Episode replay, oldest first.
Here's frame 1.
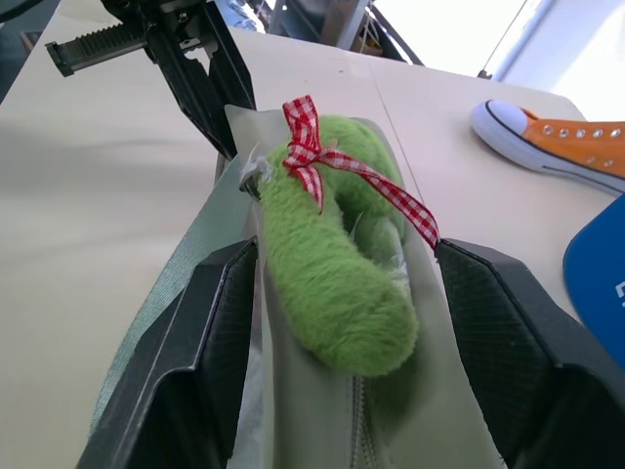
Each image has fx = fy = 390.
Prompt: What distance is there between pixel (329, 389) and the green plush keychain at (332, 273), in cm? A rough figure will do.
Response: 3 cm

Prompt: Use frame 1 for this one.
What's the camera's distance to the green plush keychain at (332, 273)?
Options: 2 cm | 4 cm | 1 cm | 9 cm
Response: 9 cm

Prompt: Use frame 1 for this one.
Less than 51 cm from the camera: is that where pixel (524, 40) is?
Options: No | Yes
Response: No

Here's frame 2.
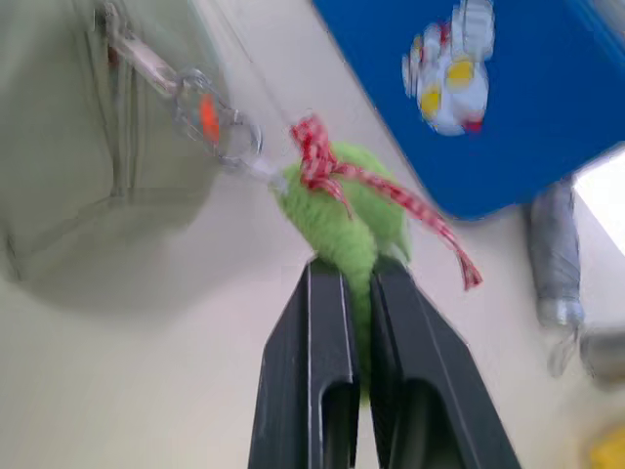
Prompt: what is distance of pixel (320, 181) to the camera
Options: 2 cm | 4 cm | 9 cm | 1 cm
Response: 9 cm

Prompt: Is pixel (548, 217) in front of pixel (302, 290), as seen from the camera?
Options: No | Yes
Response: No

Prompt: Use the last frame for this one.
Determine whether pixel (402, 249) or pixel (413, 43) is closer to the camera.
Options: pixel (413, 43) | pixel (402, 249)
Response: pixel (402, 249)

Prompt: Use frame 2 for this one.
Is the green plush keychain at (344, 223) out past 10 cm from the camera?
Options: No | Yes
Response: No

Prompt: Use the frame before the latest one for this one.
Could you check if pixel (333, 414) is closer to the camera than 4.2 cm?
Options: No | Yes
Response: No

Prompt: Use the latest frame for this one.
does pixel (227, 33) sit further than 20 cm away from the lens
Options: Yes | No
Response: Yes

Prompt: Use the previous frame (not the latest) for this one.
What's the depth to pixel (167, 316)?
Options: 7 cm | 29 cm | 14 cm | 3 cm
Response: 7 cm

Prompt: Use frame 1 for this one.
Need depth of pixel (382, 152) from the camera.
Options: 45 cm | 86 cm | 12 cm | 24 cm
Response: 12 cm

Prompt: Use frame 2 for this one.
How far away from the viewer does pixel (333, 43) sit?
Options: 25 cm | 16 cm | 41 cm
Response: 41 cm

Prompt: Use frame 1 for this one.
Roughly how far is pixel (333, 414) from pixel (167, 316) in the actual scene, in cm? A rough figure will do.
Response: 5 cm

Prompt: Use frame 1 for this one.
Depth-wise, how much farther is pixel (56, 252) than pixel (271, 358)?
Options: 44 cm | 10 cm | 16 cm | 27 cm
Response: 16 cm

